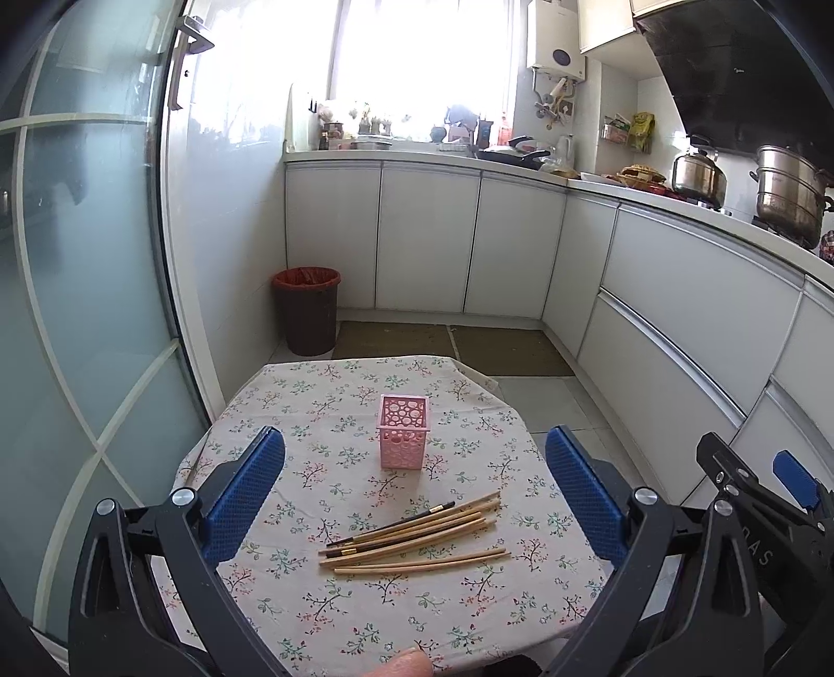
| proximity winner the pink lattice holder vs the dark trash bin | The pink lattice holder. |
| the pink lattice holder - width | 0.070 m. |
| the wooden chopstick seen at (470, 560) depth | 0.359 m. |
